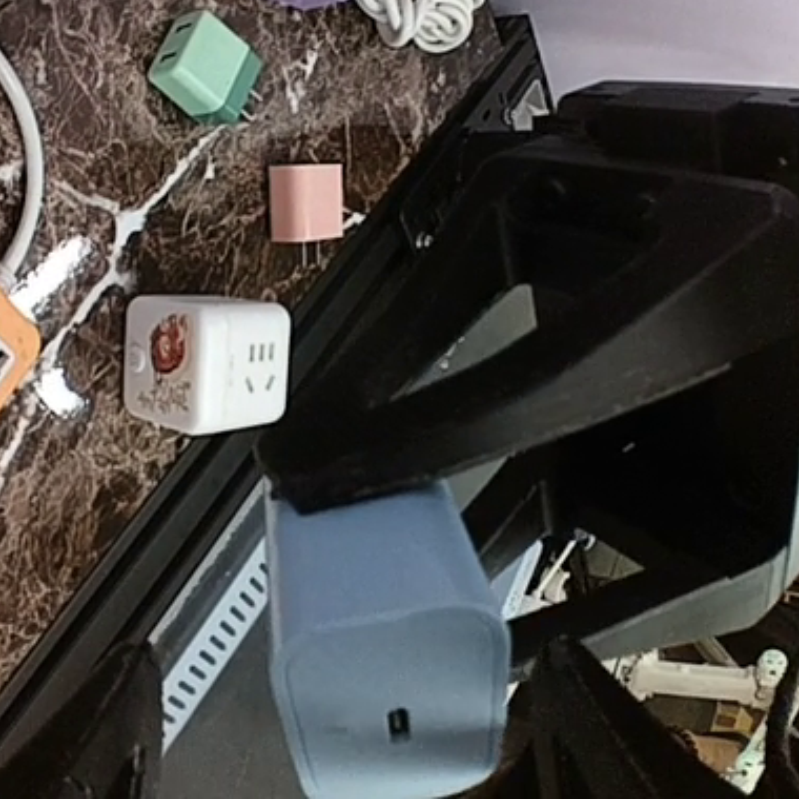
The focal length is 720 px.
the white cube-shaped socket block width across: 75 mm
